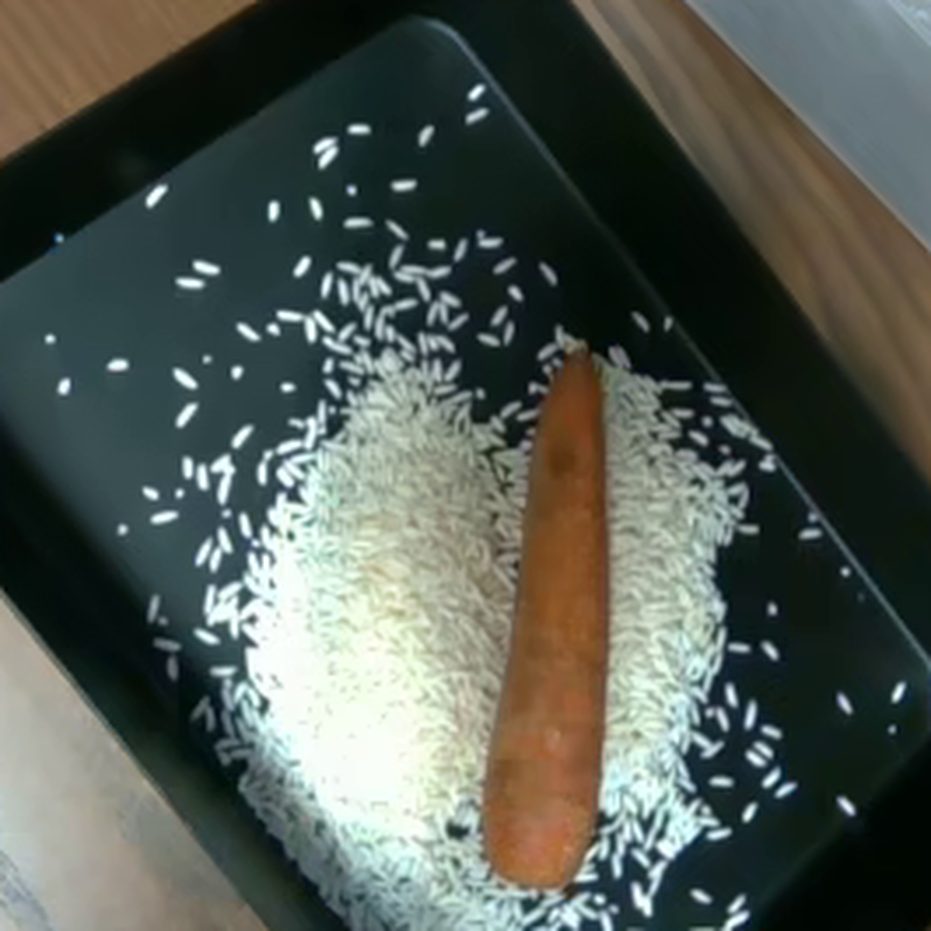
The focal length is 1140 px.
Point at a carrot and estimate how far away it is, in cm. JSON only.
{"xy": [547, 740], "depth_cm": 26.4}
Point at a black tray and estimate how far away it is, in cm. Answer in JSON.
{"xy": [432, 12], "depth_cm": 30.4}
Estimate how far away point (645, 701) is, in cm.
29.8
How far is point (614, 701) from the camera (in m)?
0.30
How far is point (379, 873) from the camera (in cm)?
27.7
